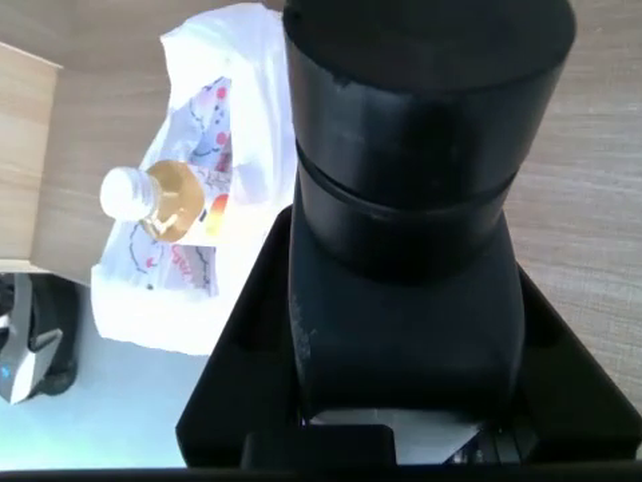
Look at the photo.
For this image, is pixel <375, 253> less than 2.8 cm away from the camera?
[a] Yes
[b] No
[b] No
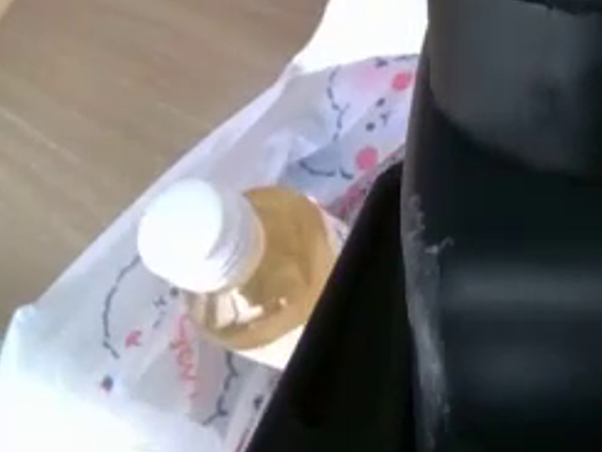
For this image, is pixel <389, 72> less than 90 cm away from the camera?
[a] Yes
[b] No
[a] Yes
